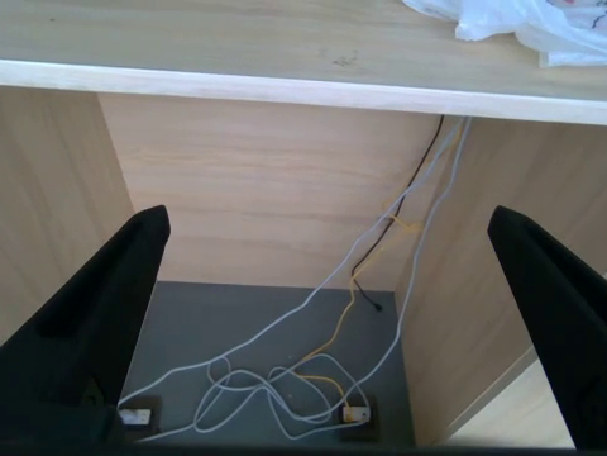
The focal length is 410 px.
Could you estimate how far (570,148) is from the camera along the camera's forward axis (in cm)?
55.7

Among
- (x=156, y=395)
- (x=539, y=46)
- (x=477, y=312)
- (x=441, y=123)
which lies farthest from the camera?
(x=156, y=395)

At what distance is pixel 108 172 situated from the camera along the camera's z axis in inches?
36.12

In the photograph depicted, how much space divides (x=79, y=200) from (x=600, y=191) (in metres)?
0.810

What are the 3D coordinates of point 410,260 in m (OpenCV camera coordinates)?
(0.294, 0.091, 1.163)

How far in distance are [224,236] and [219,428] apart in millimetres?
492

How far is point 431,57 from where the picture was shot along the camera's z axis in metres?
0.292

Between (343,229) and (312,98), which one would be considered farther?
(343,229)

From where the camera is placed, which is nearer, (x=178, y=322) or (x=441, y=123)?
(x=441, y=123)

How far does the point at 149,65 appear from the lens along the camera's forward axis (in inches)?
9.63

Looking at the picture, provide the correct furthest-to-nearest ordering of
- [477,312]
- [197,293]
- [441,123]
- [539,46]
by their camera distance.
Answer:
[197,293] → [441,123] → [477,312] → [539,46]

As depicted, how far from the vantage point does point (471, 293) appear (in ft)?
2.635

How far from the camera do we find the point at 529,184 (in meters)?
0.639

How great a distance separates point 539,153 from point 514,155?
6.5cm

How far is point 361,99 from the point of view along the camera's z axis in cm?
24.9

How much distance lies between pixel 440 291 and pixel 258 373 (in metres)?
0.531

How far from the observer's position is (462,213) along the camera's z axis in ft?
2.823

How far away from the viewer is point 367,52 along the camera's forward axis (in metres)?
0.290

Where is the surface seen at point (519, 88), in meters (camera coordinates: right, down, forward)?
(0.134, -0.087, 0.263)

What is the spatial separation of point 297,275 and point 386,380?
0.389m

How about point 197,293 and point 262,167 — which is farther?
point 197,293

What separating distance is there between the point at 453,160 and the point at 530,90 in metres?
0.679

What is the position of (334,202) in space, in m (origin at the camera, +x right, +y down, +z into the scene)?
(0.077, -0.064, 1.059)
